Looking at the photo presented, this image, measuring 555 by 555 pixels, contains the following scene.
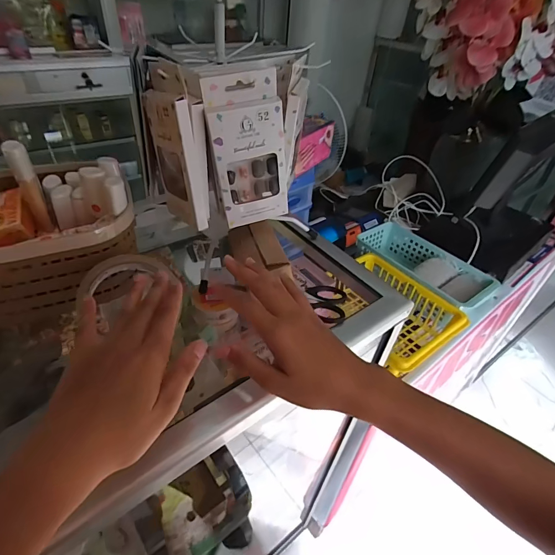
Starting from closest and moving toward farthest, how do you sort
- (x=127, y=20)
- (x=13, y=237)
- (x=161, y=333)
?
1. (x=161, y=333)
2. (x=13, y=237)
3. (x=127, y=20)

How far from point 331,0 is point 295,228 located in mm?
2087

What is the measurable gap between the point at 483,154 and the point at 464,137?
77 mm

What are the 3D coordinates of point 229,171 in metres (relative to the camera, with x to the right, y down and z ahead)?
(-0.047, -0.104, 0.352)

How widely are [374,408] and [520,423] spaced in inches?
61.07

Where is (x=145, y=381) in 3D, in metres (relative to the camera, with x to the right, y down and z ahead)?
(-0.089, 0.071, 0.242)

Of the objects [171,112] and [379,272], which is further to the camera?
[379,272]

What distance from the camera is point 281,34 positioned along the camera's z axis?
6.465 feet

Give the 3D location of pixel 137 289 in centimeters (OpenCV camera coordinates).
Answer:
(-11.9, 1.1, 30.5)

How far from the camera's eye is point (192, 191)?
339 millimetres

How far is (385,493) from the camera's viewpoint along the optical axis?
1051 mm

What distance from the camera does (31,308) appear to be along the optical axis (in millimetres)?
360

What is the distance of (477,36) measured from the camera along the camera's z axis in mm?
805

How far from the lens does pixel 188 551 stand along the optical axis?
1.053 metres

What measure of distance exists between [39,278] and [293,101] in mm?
302

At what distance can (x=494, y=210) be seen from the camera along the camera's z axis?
0.911 metres

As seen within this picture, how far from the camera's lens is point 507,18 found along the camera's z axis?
30.36 inches

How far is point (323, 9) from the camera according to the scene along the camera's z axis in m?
1.987

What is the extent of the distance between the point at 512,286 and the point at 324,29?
1.910 m

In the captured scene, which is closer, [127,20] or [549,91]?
[549,91]

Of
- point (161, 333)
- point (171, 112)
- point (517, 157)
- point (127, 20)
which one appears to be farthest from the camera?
point (127, 20)

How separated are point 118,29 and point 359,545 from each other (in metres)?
2.066

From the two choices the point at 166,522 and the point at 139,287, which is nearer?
the point at 139,287
